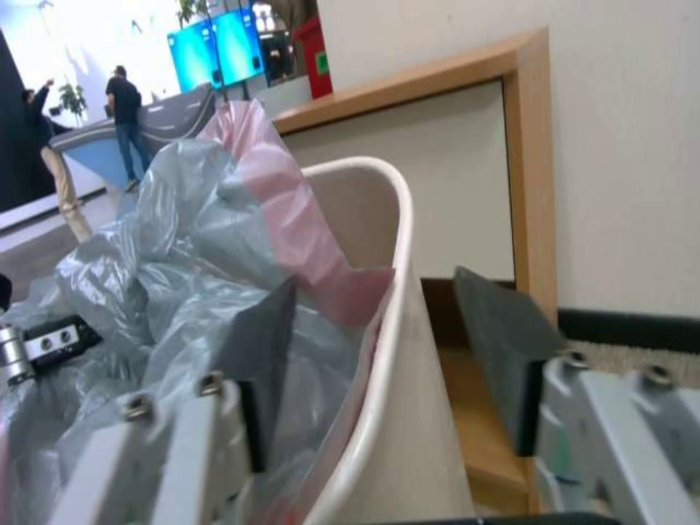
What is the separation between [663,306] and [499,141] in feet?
1.754

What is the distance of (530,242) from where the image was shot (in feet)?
1.234

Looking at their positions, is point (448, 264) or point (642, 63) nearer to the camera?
point (448, 264)

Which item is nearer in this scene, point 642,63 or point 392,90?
point 392,90

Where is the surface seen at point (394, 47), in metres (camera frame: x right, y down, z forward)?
(0.087, -0.320, 0.694)

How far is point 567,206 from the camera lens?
648 mm

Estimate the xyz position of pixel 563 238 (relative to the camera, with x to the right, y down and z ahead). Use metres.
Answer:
(0.408, -0.038, 0.671)

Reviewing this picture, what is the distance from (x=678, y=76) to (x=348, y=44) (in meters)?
0.553

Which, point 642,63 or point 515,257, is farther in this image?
point 642,63

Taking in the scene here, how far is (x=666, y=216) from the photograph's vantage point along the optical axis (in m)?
0.581

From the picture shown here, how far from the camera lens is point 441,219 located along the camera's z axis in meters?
0.400

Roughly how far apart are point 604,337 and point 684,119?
1.034 feet

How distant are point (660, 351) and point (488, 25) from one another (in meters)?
0.540

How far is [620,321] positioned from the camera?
666 millimetres

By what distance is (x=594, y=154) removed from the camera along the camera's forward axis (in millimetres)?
597

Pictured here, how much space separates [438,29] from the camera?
2.114 feet

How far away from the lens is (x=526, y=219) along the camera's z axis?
1.158ft
